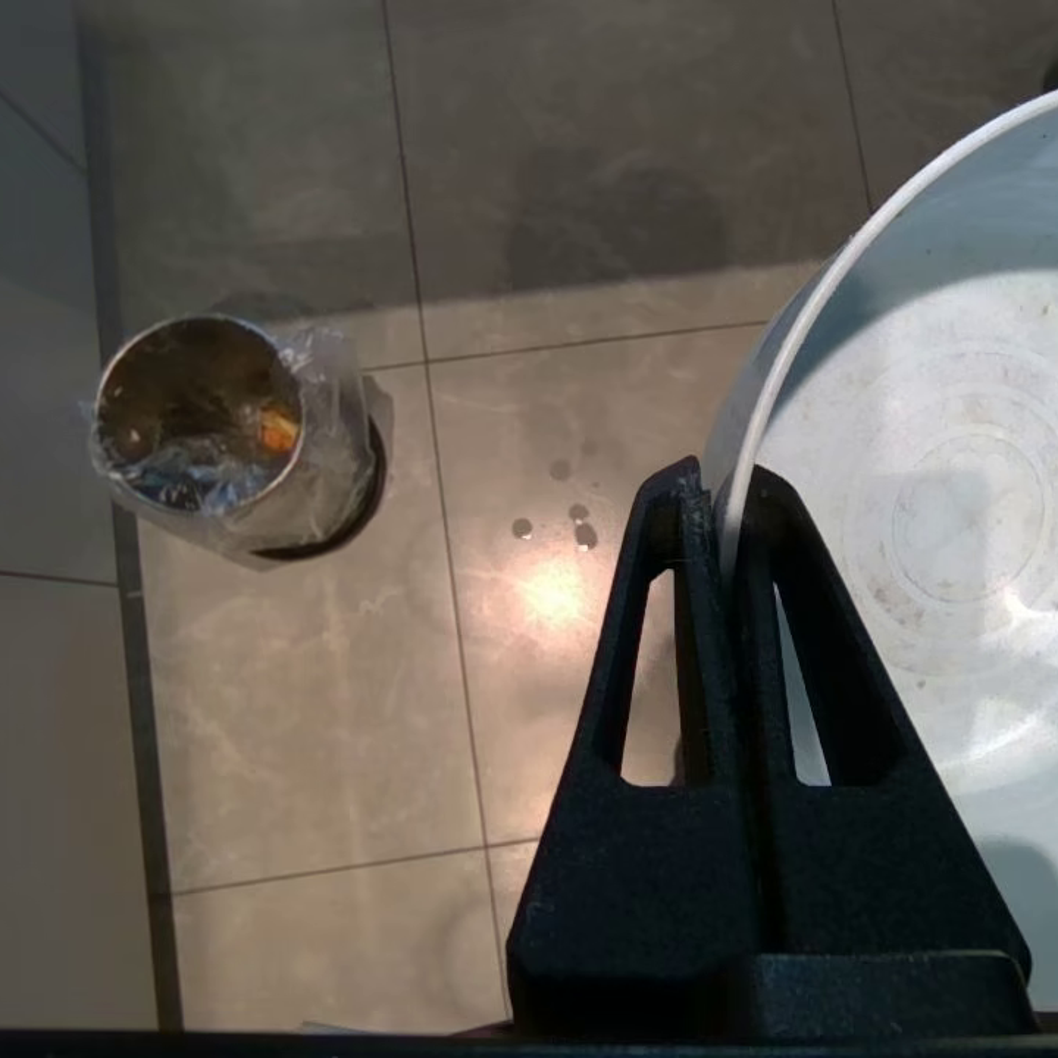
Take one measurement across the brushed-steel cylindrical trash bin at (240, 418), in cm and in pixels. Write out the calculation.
Physical size ≈ 21.7 cm
Edge pixels: (222, 550), (254, 327)
Apparent size = √((254 − 222)² + (550 − 327)²) = 225 px
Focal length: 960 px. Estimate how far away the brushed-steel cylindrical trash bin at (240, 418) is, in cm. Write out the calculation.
Distance = focal length × physical size ÷ apparent size = 960 × 21.7 ÷ 225 = 92.6 cm
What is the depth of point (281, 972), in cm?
111.1
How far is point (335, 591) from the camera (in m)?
1.152
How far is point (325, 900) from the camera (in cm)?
112.1
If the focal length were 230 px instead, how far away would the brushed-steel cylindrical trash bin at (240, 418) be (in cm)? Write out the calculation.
Distance = focal length × physical size ÷ apparent size = 230 × 21.7 ÷ 225 = 22.2 cm
